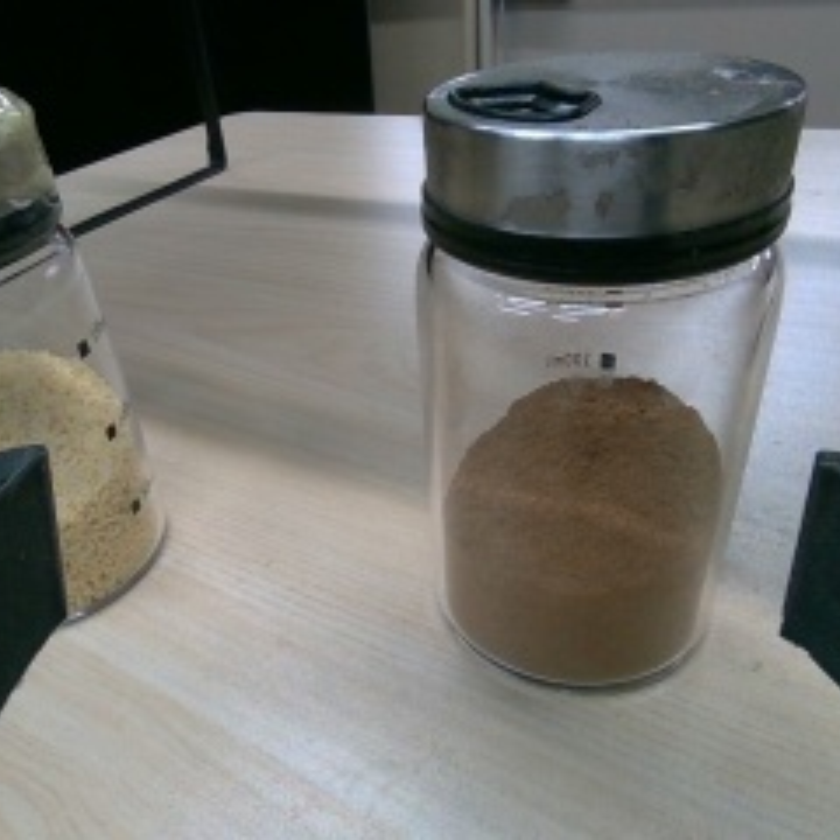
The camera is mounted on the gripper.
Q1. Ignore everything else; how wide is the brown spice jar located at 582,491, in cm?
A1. 4.8 cm

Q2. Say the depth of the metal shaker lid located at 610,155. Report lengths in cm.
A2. 9.5 cm

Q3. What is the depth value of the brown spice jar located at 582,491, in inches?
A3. 4.9 in

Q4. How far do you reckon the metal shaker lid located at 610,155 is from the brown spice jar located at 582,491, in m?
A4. 0.053 m

